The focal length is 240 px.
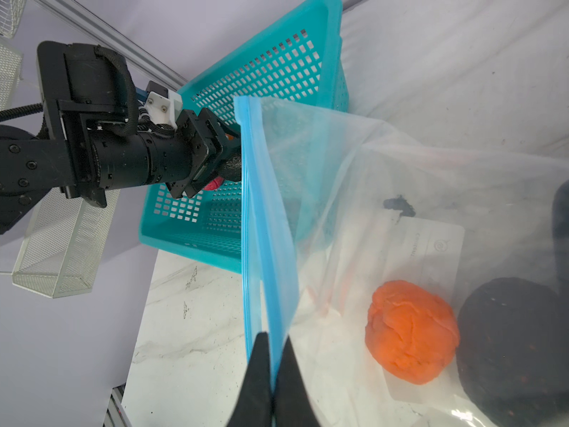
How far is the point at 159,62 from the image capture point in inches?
22.00

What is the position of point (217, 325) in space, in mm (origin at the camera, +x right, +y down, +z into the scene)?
(-108, 164, 377)

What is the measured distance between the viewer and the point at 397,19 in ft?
0.963

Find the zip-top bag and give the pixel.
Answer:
(431, 185)

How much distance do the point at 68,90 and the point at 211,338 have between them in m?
0.347

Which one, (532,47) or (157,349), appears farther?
(157,349)

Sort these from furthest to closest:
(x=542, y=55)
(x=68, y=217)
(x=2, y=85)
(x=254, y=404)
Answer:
(x=68, y=217), (x=2, y=85), (x=542, y=55), (x=254, y=404)

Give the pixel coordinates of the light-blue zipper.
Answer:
[258,221]

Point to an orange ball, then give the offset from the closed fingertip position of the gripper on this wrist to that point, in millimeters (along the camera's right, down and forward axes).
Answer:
(411,333), offset (107, 40, 102)

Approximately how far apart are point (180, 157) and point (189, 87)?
0.186 metres

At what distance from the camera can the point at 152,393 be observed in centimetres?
44.9

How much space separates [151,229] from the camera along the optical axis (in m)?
0.399

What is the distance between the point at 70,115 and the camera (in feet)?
0.612

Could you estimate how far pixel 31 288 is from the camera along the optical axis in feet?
1.152

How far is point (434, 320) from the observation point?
201mm

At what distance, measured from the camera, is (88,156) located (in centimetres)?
20.2

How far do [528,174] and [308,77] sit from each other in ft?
0.780

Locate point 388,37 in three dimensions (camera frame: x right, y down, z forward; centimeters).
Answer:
(12.6, -20.2, 29.6)

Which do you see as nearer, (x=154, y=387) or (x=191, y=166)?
(x=191, y=166)
